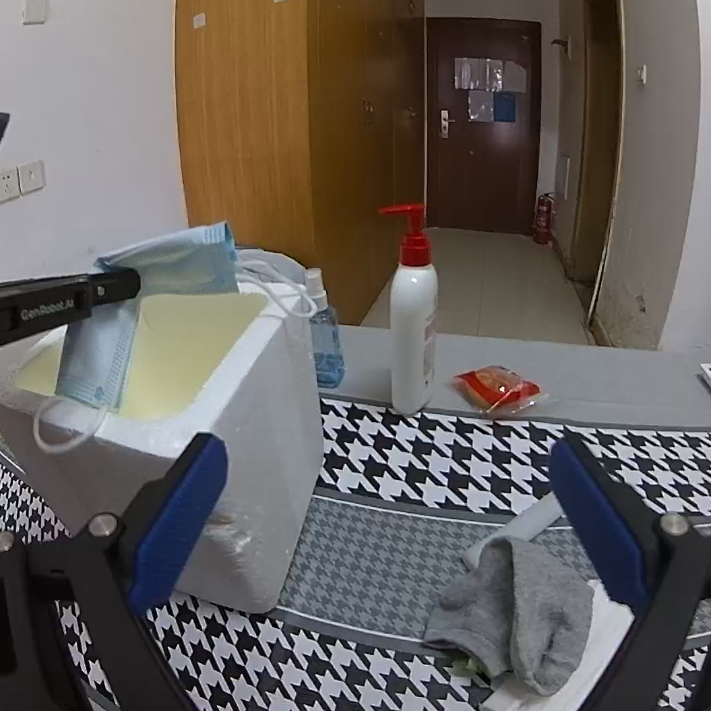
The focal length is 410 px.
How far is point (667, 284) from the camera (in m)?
1.17
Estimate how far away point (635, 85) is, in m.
1.34
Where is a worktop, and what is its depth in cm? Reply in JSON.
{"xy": [406, 536], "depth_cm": 27.8}
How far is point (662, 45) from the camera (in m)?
1.00
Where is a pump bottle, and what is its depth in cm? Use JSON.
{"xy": [412, 320], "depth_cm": 36.0}
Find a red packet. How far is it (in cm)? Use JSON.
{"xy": [498, 384], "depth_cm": 40.7}
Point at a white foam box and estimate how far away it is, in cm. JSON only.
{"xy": [265, 469], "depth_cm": 21.3}
